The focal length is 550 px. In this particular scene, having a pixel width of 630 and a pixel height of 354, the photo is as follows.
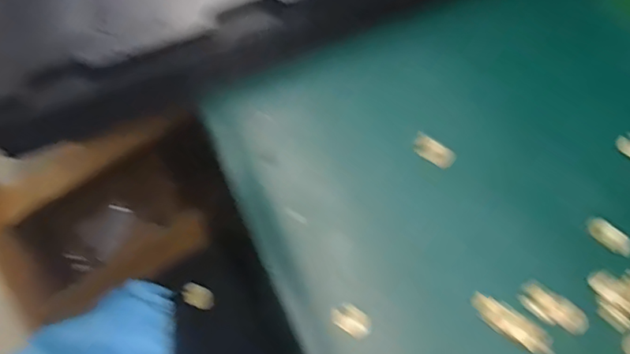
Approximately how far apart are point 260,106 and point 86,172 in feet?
1.424

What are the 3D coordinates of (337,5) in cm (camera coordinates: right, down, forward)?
(1.7, -13.2, 42.5)

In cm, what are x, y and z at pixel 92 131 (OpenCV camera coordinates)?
(-17.4, -3.6, 42.2)

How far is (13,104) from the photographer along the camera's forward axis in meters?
0.383

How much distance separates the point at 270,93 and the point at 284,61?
28 millimetres

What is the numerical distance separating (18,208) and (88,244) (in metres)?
0.243

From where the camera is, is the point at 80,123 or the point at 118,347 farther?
the point at 118,347

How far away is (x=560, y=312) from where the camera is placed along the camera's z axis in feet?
1.233

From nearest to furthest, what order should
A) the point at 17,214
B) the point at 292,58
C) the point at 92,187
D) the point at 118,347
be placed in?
the point at 292,58, the point at 118,347, the point at 17,214, the point at 92,187

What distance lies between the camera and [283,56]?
43.6 centimetres

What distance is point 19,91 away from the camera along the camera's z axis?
1.241ft

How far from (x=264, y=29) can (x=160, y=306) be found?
29.2 cm

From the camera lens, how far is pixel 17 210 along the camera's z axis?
0.747 m

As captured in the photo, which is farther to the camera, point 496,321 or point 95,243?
point 95,243

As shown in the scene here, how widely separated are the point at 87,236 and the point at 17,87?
0.652 m

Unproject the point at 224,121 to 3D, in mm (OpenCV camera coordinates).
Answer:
(-69, -42, 418)

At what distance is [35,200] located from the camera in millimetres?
752

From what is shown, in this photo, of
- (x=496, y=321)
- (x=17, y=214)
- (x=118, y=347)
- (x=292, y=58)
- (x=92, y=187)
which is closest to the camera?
(x=496, y=321)

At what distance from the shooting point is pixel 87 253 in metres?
0.982

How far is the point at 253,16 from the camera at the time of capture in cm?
40.0

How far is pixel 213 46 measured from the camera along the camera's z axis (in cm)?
39.6

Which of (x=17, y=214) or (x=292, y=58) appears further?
(x=17, y=214)
